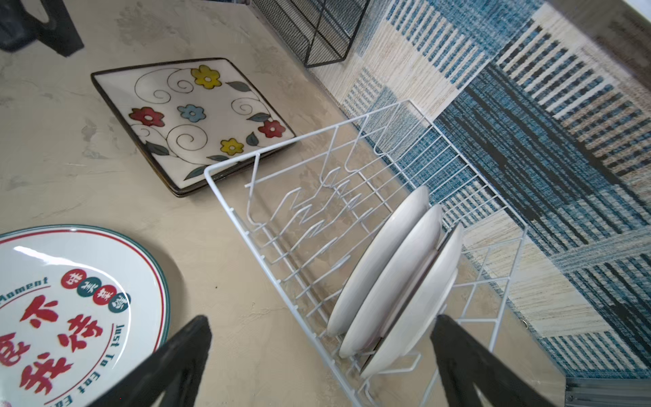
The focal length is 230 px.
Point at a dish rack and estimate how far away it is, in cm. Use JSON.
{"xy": [351, 168], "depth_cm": 49.5}
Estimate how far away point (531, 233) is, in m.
0.43
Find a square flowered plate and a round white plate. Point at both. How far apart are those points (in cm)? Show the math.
Square flowered plate: pixel (195, 116), depth: about 35.7 cm
Round white plate: pixel (417, 248), depth: about 20.8 cm
Gap in the image plane: about 32.8 cm
Depth gap = 35.7 - 20.8 = 14.9 cm
Straight-line distance = sqrt(gap in the image plane^2 + depth gap^2) = sqrt(32.8^2 + 14.9^2) = 36.0 cm
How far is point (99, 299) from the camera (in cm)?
23.3
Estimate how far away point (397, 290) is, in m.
0.20
